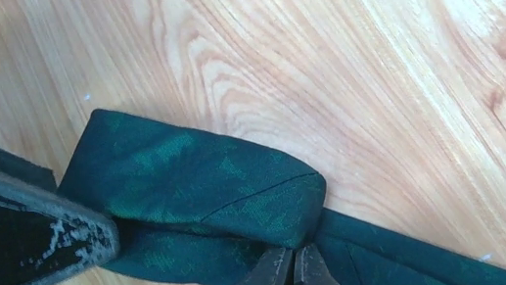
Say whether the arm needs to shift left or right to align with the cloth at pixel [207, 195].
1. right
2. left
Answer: 2.
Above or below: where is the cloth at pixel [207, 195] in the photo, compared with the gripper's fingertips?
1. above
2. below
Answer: 1.
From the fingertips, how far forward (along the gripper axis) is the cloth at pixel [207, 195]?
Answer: 1.1 cm
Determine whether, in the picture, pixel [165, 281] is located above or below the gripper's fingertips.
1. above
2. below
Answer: 2.
